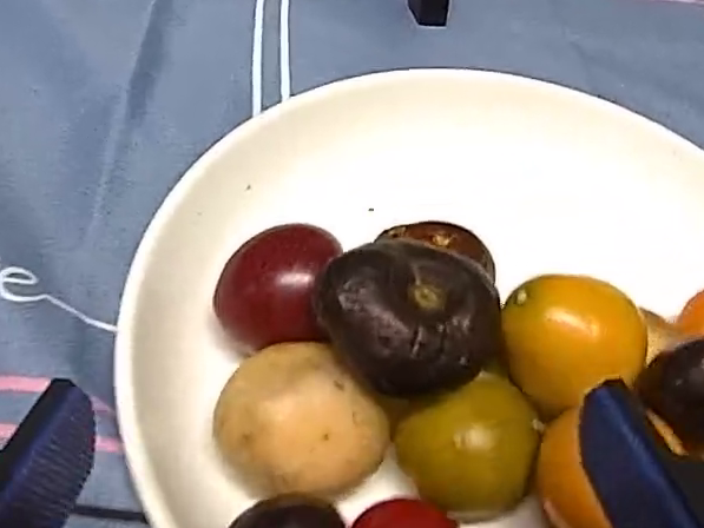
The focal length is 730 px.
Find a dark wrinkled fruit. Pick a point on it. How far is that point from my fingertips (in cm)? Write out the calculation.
Where the fingertips would meet: at (331, 379), depth ≈ 13.1 cm
Dark wrinkled fruit: at (408, 314), depth ≈ 16.9 cm
Ahead = object depth - fingertip depth = 16.9 - 13.1 = 3.8 cm
Right of the fingertips ≈ 1.8 cm
Down from the fingertips ≈ -0.6 cm
Straight-line distance = √(ahead² + right² + down²) = √(3.8² + 1.8² + (-0.6)²) = 4.2 cm
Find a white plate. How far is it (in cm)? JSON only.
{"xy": [566, 180], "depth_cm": 28.6}
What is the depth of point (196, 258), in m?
0.222
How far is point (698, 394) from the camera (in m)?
0.153
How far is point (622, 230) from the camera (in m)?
0.274
